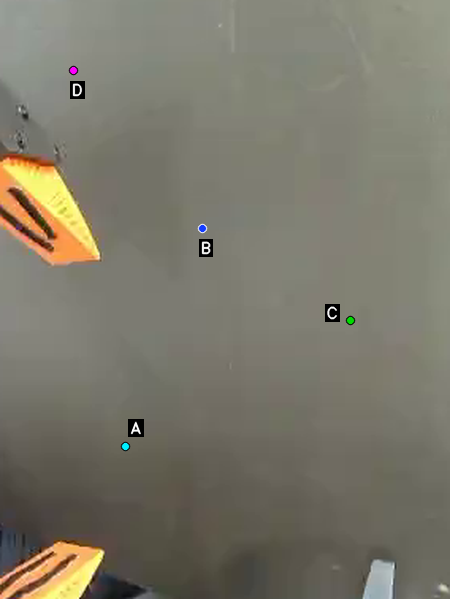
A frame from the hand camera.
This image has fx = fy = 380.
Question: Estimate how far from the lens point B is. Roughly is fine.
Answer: 309 mm

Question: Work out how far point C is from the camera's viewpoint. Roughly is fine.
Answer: 265 mm

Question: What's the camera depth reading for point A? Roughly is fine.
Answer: 408 mm

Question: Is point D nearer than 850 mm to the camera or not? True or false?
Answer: True

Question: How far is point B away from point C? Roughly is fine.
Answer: 128 mm

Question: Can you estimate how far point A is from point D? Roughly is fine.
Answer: 353 mm

